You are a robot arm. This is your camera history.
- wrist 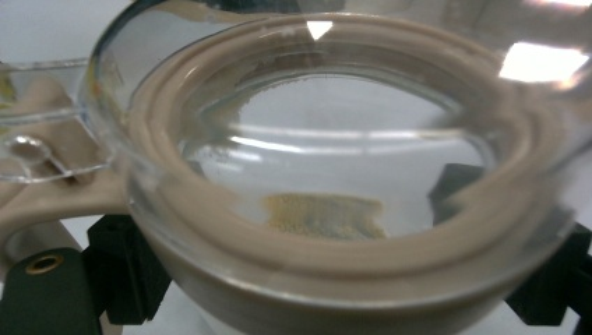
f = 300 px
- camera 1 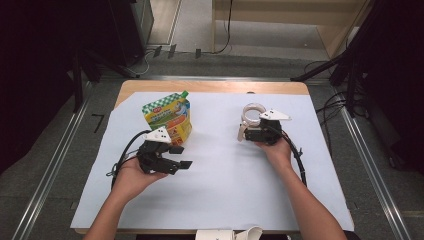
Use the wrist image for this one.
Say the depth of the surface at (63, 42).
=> 0.31 meters.
